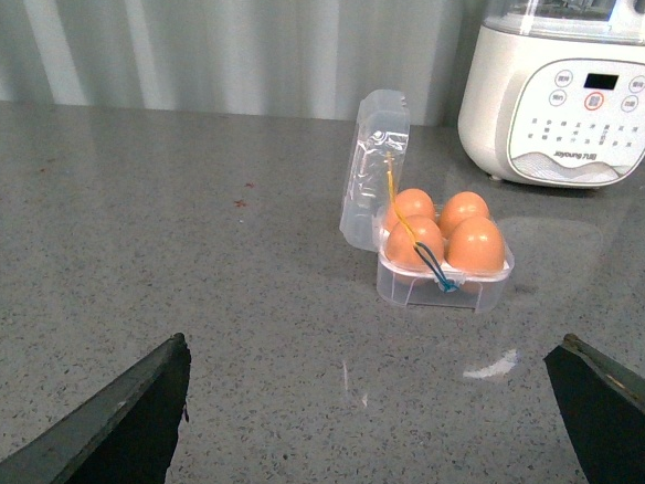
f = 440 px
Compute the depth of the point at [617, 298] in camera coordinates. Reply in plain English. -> The camera's distance to the point at [617, 298] comes out to 13.9 inches.
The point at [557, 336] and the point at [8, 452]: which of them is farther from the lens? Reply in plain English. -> Depth comparison of the point at [557, 336] and the point at [8, 452]: the farther is the point at [557, 336].
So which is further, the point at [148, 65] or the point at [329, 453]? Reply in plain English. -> Between the point at [148, 65] and the point at [329, 453], the greater distance from the camera belongs to the point at [148, 65].
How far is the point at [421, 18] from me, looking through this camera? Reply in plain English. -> The camera's distance to the point at [421, 18] comes out to 26.8 inches.
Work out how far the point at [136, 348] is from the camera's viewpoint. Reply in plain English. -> The point at [136, 348] sits 11.1 inches from the camera.
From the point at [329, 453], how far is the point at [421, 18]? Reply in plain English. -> The distance of the point at [329, 453] from the point at [421, 18] is about 26.0 inches.
